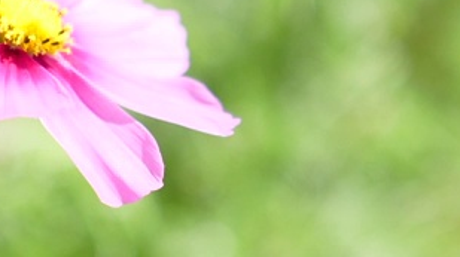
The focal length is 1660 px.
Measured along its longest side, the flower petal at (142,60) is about 3.3 centimeters.
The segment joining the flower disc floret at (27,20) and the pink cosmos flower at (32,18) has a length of 0.1 centimeters.
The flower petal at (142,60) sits 28.3 centimeters from the camera.
